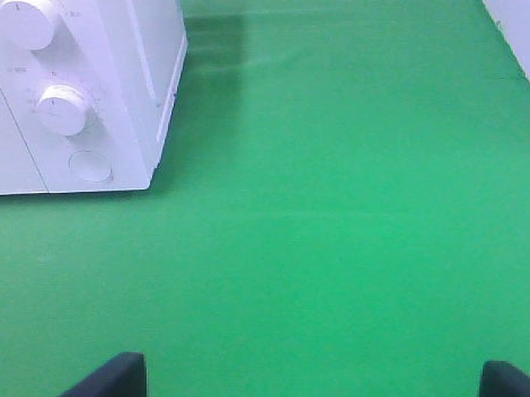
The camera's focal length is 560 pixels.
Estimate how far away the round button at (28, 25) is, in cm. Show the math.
Real size: about 3.8 cm
Edge pixels: (0, 25), (56, 25)
Size in pixels = 56 - 0 = 56 px
Distance = focal length * real size / size in pixels = 560 * 3.8 / 56 = 38.0 cm
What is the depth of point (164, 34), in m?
0.60
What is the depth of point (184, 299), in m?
0.45
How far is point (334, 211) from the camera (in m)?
0.52
